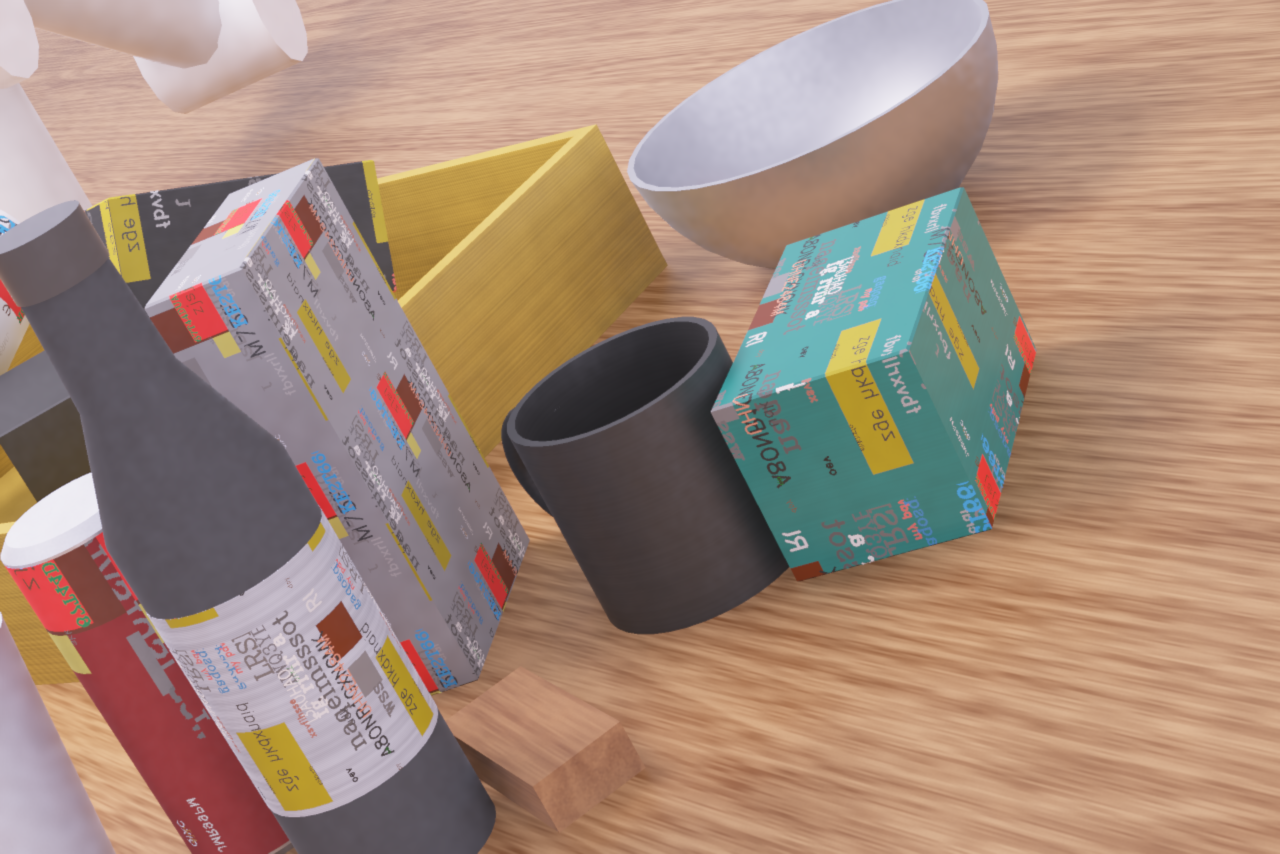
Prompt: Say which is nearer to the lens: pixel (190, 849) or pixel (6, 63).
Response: Pixel (190, 849)

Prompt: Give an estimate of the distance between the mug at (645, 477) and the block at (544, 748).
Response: 3.9in

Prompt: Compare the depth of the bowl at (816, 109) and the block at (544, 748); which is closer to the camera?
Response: The block

